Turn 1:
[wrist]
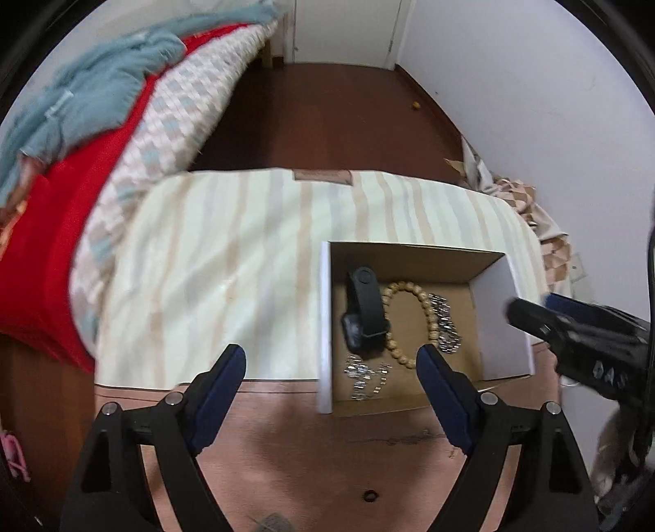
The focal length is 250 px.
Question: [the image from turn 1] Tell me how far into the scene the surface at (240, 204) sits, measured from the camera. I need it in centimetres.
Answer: Close to 27.2cm.

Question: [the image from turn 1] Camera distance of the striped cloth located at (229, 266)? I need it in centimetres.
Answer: 23.7cm or so.

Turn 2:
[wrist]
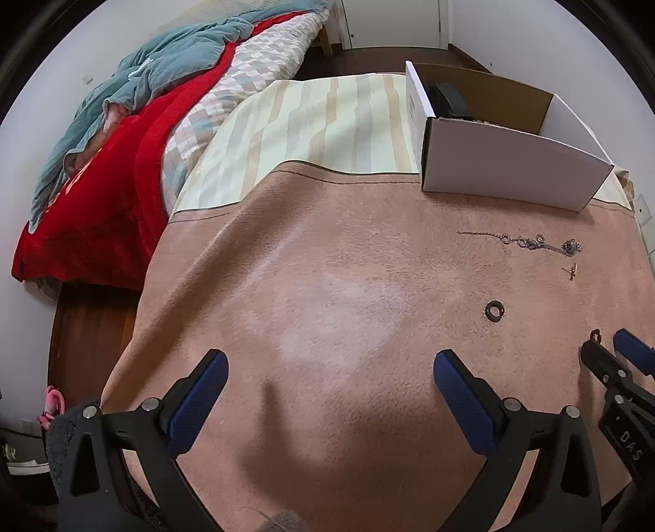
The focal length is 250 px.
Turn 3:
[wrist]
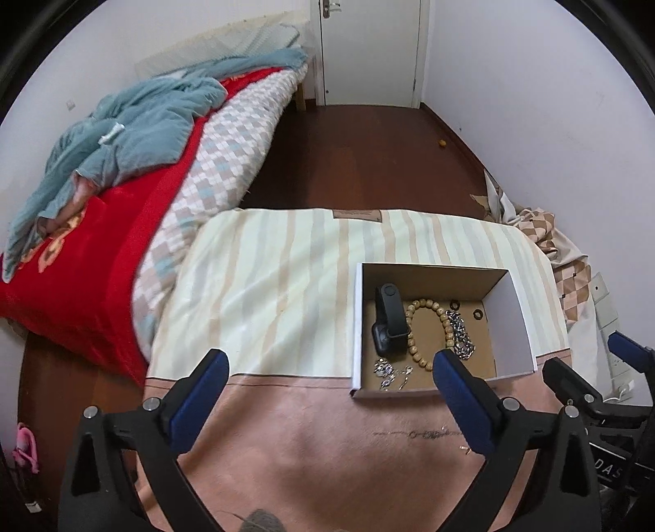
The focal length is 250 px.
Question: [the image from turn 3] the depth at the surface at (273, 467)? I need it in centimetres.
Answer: I'd say 19.4cm.

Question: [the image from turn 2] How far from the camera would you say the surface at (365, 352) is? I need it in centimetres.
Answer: That's 14.4cm.

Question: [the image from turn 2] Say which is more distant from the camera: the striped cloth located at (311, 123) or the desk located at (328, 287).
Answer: The striped cloth is further.

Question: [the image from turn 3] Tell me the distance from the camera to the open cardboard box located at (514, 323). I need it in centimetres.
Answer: About 21.5cm from the camera.

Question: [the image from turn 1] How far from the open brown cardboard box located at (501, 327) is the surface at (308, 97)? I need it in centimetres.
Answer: roughly 152.7cm

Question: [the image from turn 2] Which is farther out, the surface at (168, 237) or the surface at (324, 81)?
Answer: Probably the surface at (324, 81).

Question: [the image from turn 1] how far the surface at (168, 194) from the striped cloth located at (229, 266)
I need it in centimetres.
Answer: approx 15.0cm

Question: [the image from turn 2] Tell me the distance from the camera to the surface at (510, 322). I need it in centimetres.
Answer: It's roughly 13.2cm from the lens.

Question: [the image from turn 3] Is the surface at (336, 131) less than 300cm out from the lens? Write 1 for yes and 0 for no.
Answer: 1

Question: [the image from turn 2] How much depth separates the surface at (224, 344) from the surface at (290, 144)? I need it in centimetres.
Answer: It's 6.8cm farther away.

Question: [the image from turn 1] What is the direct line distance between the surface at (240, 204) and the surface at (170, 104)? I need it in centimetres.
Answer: That's roughly 35.9cm.

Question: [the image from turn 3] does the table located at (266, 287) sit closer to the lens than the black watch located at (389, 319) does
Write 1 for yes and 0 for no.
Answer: 0

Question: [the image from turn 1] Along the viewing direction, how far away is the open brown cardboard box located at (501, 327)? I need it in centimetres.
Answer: Somewhere near 20.2cm.

